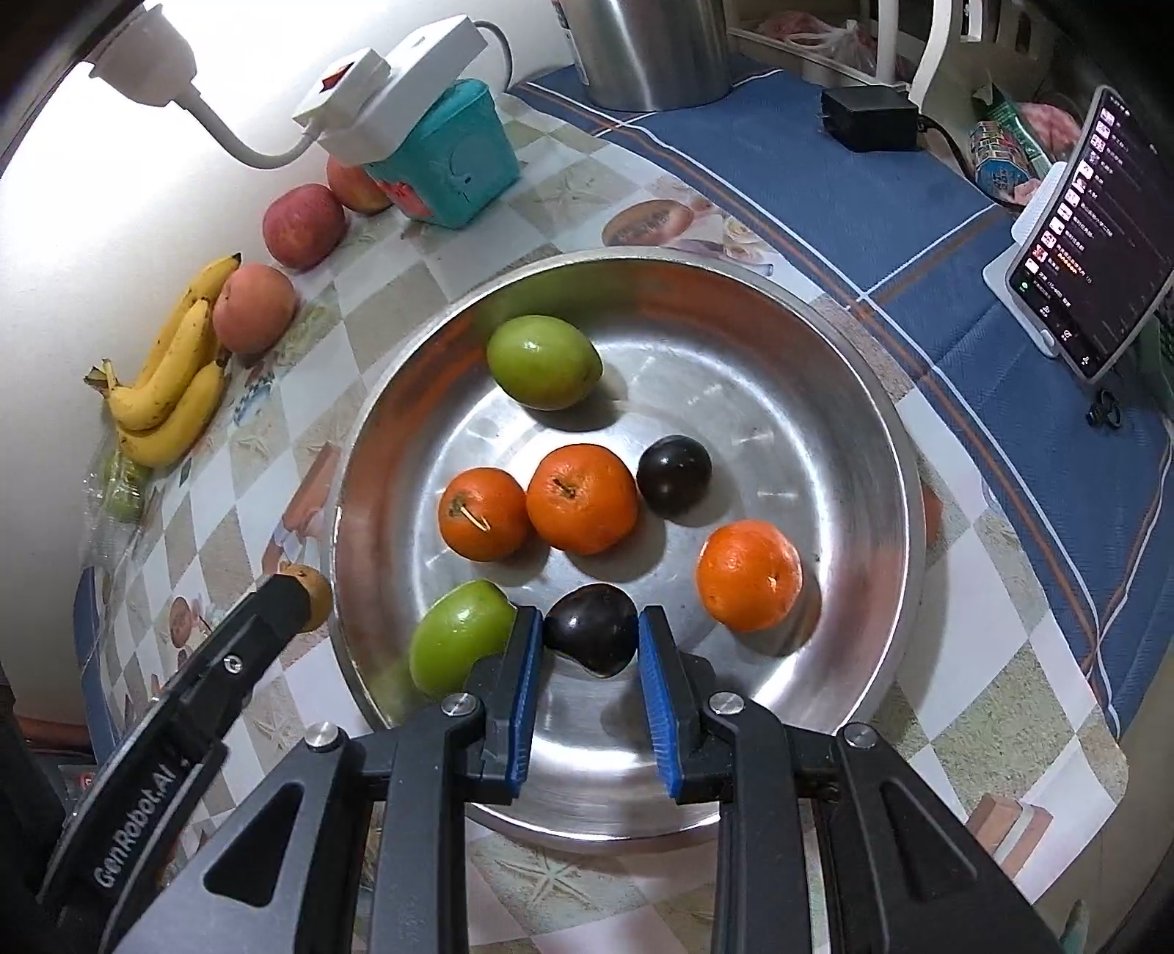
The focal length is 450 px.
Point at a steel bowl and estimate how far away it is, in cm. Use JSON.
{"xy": [706, 349], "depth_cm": 17.9}
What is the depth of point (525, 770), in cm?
7.0
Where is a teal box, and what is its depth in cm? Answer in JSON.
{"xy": [454, 164], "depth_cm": 20.3}
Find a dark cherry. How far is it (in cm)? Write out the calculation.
Location: (674, 472)
Endpoints: (642, 494), (707, 453)
Apparent size = √((707 - 642)² + (494 - 453)²) = 77 px
Real size ≈ 2.7 cm
Depth = focal length · real size / apparent size = 450 · 2.7 / 77 = 15.8 cm
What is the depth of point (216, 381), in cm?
26.6
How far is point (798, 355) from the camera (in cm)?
15.2
